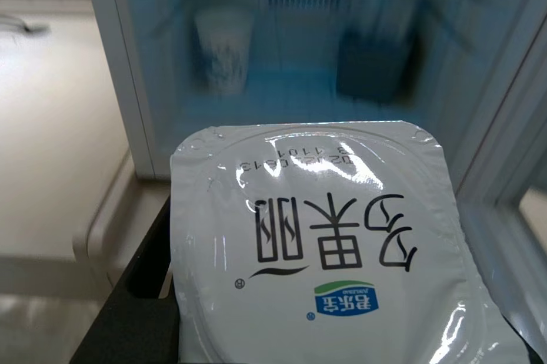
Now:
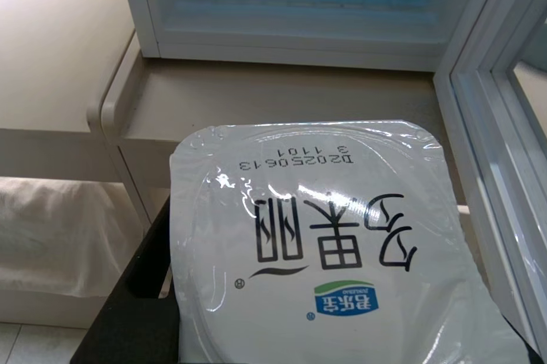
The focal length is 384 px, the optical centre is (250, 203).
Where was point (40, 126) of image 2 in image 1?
[22, 251]
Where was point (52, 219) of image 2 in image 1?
[33, 325]
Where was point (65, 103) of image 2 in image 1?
[52, 225]
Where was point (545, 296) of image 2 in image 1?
out of view
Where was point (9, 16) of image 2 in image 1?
[7, 129]
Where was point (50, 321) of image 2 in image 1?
out of view
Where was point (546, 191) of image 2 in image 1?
out of view
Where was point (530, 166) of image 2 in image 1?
out of view
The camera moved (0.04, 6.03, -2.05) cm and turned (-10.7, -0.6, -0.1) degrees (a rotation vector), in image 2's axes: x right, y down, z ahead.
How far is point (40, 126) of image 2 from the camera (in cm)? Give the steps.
Same point in image 1: (22, 251)
Lens distortion: small
With the camera's turn undone = (22, 251) rotated by (10.7, 0.6, 0.1) degrees = (29, 179)
Shift in y = 179 - 126 = 53 px
Pixels from centre = 179 - 203 = -24 px
Depth = (focal length * move down - pixels from centre * move ahead) / shift = (384 * 6.03 - (-24) * (-2.05)) / 53 = (2315.52 - 49.2) / 53 = 2266.32 / 53 = 42.8 cm
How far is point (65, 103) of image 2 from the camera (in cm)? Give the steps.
Same point in image 1: (52, 225)
Lens distortion: small
With the camera's turn undone = (52, 225) rotated by (10.7, 0.6, 0.1) degrees = (56, 153)
Shift in y = 153 - 103 = 50 px
Pixels from centre = 153 - 203 = -50 px
Depth = (focal length * move down - pixels from centre * move ahead) / shift = (384 * 6.03 - (-50) * (-2.05)) / 50 = (2315.52 - 102.5) / 50 = 2213.02 / 50 = 44.3 cm
